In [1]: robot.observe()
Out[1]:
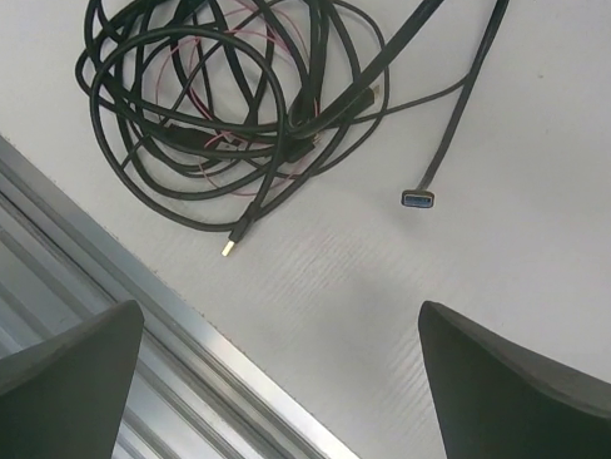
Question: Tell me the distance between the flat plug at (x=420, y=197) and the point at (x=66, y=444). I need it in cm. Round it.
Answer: The real-world distance between the flat plug at (x=420, y=197) and the point at (x=66, y=444) is approximately 18 cm.

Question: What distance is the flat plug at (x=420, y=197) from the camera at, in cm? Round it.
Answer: The estimated depth of the flat plug at (x=420, y=197) from the camera is 22 cm.

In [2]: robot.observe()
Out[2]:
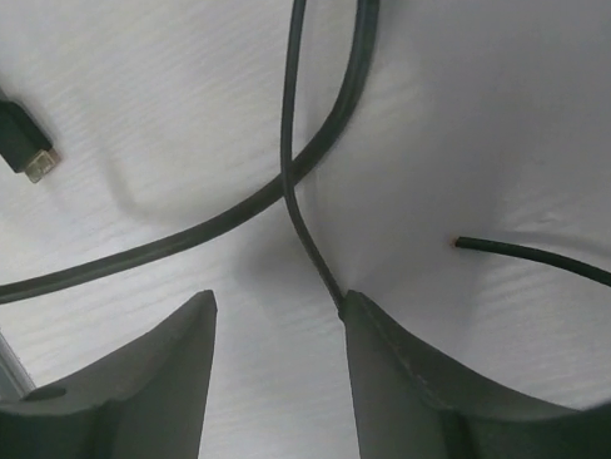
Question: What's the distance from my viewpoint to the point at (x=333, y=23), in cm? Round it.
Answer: Relative to the camera, the point at (x=333, y=23) sits at a depth of 13 cm.

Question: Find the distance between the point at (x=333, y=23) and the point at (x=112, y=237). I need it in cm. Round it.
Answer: The actual distance between the point at (x=333, y=23) and the point at (x=112, y=237) is close to 10 cm.

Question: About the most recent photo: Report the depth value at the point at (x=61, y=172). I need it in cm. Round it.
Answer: The z-distance from the camera to the point at (x=61, y=172) is 17 cm.

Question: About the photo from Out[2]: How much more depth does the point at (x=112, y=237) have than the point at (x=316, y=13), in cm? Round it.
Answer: Depth-wise, the point at (x=112, y=237) exceeds the point at (x=316, y=13) by 4 cm.

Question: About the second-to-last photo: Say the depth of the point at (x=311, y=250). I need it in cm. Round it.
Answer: The point at (x=311, y=250) lies at roughly 32 cm from the camera.

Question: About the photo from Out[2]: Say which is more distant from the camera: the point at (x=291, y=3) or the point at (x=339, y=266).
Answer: Looking at the point at (x=291, y=3) and the point at (x=339, y=266), the one further back is the point at (x=339, y=266).

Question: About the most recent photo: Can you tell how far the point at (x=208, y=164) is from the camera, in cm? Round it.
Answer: Measured from the camera, the point at (x=208, y=164) is 16 cm away.

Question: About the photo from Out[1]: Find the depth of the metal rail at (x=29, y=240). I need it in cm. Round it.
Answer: The metal rail at (x=29, y=240) has a depth from the camera of 34 cm.

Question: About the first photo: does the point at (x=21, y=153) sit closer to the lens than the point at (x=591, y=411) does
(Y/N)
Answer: N

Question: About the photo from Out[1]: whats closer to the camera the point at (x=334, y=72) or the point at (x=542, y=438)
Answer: In the depth comparison of the point at (x=334, y=72) and the point at (x=542, y=438), the closer one is the point at (x=542, y=438).

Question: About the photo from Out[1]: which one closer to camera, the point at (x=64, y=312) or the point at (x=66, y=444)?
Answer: Between the point at (x=64, y=312) and the point at (x=66, y=444), the one closer to the camera is the point at (x=66, y=444).

